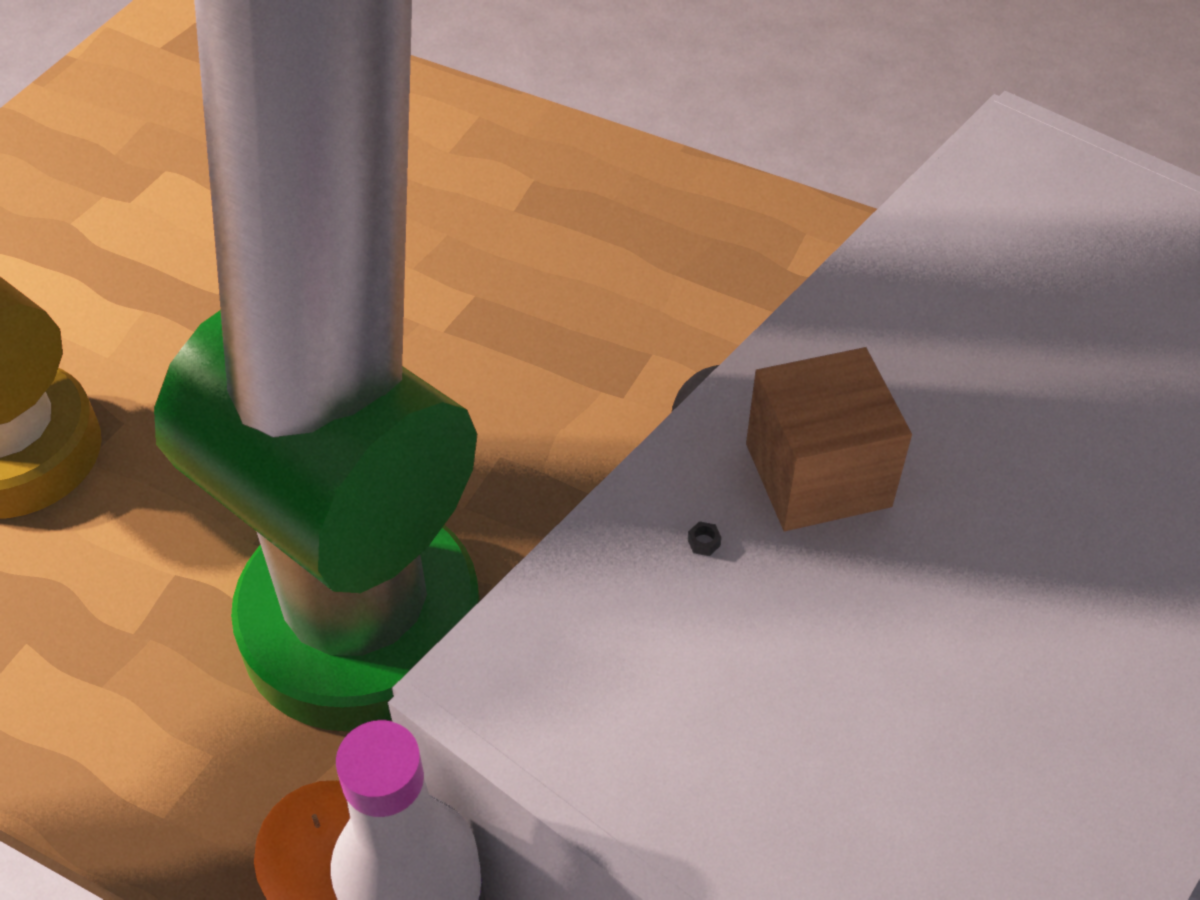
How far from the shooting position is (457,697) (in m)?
0.583

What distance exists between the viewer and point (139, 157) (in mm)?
1076

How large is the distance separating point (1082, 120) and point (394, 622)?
5.811ft

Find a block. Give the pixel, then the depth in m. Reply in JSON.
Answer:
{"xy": [826, 438], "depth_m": 0.601}

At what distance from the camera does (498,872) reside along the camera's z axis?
63.3 cm

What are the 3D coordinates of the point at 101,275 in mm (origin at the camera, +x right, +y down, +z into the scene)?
(-346, -121, 997)

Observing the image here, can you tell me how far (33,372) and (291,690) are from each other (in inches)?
9.42

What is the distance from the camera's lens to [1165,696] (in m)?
0.584

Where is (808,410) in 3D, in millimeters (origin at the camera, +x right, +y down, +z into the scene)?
(89, -17, 611)

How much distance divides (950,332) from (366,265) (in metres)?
0.298

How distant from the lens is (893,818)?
0.551 metres

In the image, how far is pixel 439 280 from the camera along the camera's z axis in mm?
995

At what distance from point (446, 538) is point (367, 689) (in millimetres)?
103

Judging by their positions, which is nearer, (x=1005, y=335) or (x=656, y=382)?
(x=1005, y=335)

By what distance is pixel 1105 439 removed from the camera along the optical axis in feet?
2.192

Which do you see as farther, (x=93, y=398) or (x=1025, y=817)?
(x=93, y=398)

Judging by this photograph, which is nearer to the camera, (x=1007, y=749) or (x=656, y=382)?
(x=1007, y=749)

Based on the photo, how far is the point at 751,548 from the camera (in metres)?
0.629
